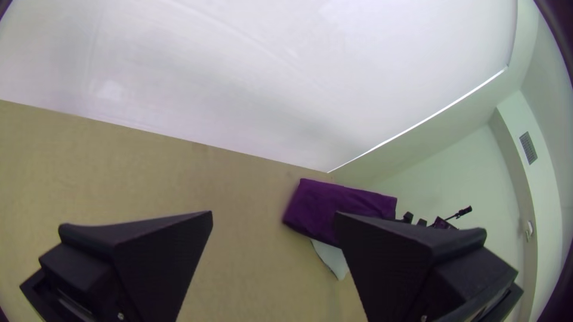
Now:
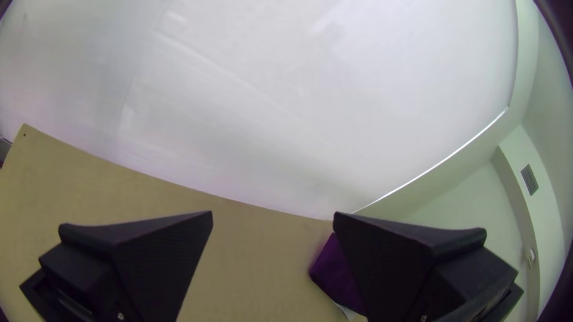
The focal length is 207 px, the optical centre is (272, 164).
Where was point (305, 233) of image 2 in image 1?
[287, 181]
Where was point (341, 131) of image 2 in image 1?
[321, 65]
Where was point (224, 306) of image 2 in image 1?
hidden
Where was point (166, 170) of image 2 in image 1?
[134, 120]
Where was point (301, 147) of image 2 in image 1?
[276, 84]
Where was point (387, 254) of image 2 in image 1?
on the gripper
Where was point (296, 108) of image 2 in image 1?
[266, 37]
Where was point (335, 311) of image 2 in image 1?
[323, 270]
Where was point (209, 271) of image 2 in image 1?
hidden
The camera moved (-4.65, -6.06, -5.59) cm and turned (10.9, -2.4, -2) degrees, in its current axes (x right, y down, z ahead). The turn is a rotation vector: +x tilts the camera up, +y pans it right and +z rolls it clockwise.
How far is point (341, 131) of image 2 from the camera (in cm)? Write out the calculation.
Same point in image 1: (321, 65)
Lens distortion: too large to triangulate
Depth ≈ 57.1 cm
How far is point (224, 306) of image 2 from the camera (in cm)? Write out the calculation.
Same point in image 1: hidden, so can't triangulate
Depth ≈ 35.6 cm
